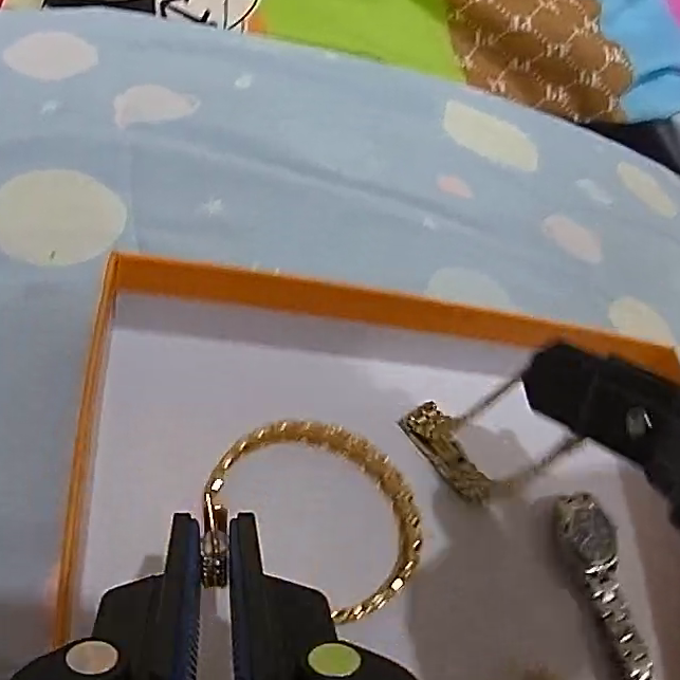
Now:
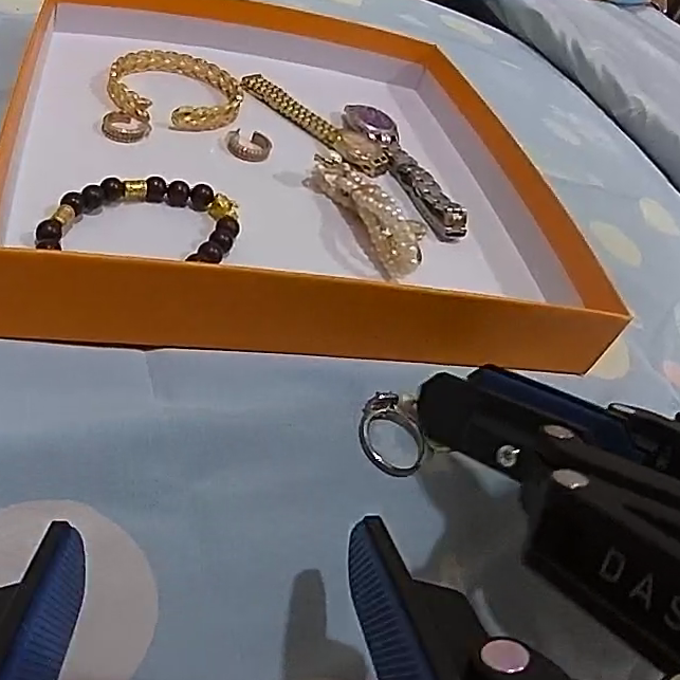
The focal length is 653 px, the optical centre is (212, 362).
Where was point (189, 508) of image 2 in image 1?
out of view
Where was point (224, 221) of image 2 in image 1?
out of view
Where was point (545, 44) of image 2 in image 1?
out of view
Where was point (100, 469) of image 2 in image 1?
out of view
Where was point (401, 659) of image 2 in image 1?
on the gripper
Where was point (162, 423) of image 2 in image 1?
out of view
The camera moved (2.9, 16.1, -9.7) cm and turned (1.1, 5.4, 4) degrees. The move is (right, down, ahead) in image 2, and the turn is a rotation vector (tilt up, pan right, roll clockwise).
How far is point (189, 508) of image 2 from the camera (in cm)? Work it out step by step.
Match in image 1: out of view, so can't triangulate
Depth by eye ≈ 15.1 cm
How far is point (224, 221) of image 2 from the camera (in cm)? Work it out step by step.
Match in image 1: out of view, so can't triangulate
Depth by eye ≈ 21.0 cm
